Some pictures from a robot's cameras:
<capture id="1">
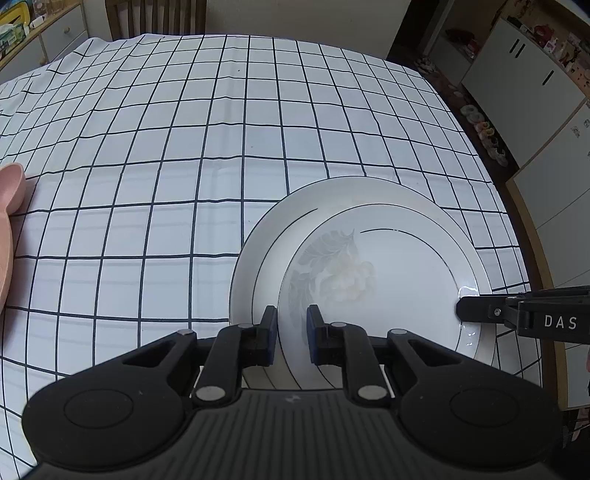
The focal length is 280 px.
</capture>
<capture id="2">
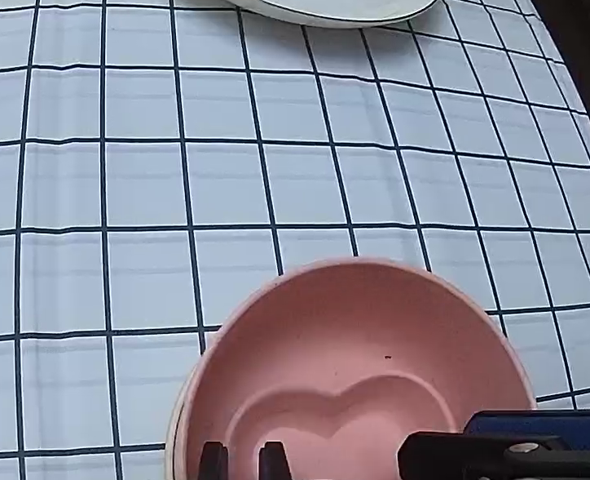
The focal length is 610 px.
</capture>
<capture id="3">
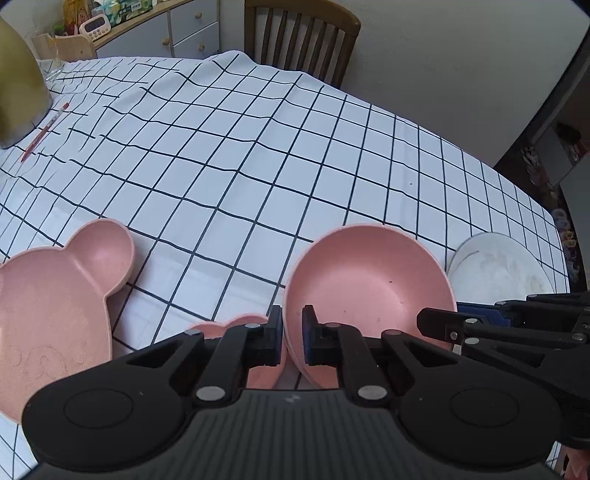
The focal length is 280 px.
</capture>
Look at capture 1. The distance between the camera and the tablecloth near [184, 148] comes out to 0.235 m.
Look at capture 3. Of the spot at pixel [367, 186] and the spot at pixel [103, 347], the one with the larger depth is the spot at pixel [367, 186].
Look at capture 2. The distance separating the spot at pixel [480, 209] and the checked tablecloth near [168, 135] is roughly 0.171 m.
